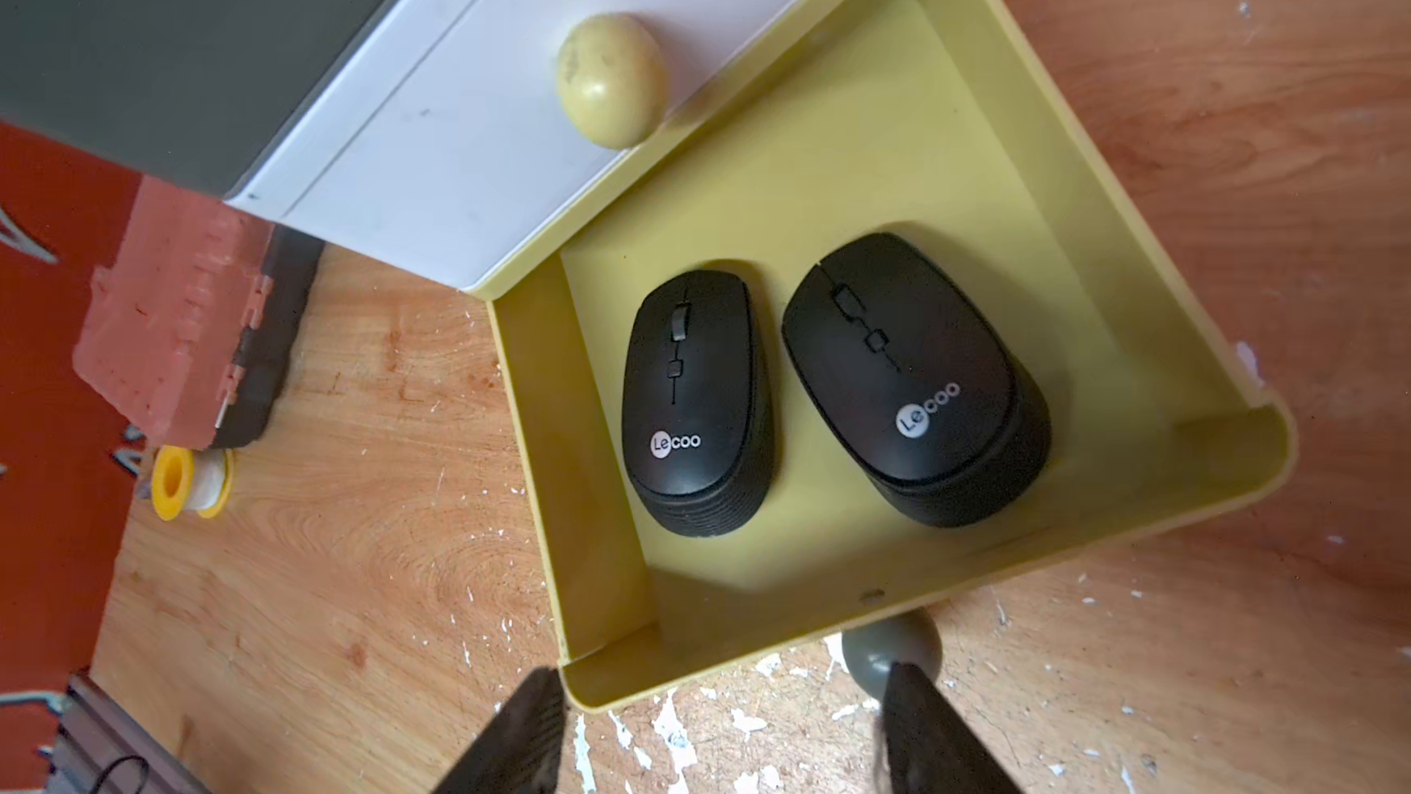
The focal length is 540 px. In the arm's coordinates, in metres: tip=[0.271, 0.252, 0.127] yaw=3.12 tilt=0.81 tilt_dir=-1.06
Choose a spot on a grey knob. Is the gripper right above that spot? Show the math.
Grey knob: pixel (887, 644)
Going straight down, the gripper lands at: (829, 639)
Offset right in the image ≈ 0.010 m
Offset up in the image ≈ -0.004 m
Image right, in the arm's axes = (cos(yaw), sin(yaw)) = (cos(3.12), sin(3.12)) = (-1.000, 0.022)
Image up, in the arm's axes = (-sin(yaw), cos(yaw)) = (-0.022, -1.000)
Move = offset right * image right + offset up * image up = 0.010 * (-1.000, 0.022) + (-0.004) * (-0.022, -1.000) = (-0.010, 0.004) m
New position = tip + move = (0.271, 0.252) + (-0.010, 0.004) = (0.261, 0.256) m
Distance to move = sqrt((-0.010)^2 + 0.004^2) = 0.011 m
Lined up (within 0.02 m)? 0.011 < 0.02, so yes
